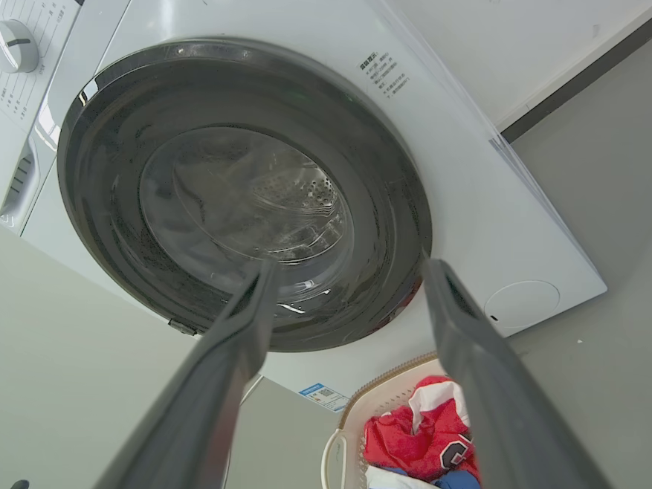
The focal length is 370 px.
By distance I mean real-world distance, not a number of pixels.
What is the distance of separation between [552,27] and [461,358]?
3.339 feet

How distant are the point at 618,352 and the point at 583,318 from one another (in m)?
0.08

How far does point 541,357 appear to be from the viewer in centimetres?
57.6

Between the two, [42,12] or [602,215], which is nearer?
[42,12]

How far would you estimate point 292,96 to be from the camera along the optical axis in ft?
1.18

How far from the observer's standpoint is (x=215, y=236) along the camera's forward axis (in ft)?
1.94

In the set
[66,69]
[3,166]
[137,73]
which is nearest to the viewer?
[137,73]

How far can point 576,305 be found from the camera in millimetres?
550

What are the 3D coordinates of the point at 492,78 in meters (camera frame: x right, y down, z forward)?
(0.413, -0.415, 0.889)

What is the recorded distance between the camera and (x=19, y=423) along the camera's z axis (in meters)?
1.01

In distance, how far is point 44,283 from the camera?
4.014 feet

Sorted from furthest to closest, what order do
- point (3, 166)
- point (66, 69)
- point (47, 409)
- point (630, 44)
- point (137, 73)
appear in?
1. point (47, 409)
2. point (630, 44)
3. point (3, 166)
4. point (66, 69)
5. point (137, 73)

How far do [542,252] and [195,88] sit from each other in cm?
47.7

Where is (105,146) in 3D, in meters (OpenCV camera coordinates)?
(-0.254, -0.113, 0.431)

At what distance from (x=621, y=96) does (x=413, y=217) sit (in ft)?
2.35

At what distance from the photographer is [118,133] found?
420mm

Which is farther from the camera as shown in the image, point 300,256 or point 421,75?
point 300,256

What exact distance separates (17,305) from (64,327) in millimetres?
143

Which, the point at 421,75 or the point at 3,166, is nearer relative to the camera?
the point at 421,75

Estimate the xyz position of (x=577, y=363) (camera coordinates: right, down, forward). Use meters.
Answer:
(0.379, 0.179, 0.526)

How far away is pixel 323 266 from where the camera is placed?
22.78 inches

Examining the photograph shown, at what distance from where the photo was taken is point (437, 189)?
0.45 m

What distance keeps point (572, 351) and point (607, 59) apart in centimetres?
73.3
